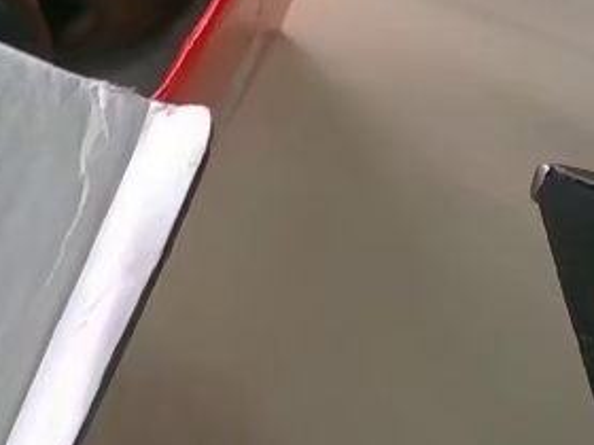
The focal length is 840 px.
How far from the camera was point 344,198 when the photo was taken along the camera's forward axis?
239 mm

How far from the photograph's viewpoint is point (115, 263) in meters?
0.108

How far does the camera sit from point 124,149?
11.9 cm

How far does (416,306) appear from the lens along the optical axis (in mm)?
222

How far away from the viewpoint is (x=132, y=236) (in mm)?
108

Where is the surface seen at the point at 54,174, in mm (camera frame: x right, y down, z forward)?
(-35, -7, 118)

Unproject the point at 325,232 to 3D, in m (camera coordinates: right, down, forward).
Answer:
(0.007, 0.002, 0.229)

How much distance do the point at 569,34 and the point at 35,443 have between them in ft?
0.878

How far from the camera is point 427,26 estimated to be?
297 millimetres

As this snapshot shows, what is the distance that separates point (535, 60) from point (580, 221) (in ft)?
0.699

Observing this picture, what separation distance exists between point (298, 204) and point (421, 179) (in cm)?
4.1

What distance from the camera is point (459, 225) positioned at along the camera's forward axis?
0.800 feet

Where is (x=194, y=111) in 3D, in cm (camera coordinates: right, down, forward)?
(-1.4, -1.5, 11.2)

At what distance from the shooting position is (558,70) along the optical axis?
0.301 metres

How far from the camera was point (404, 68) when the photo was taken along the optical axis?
11.04 inches

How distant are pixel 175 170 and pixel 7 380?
37 mm
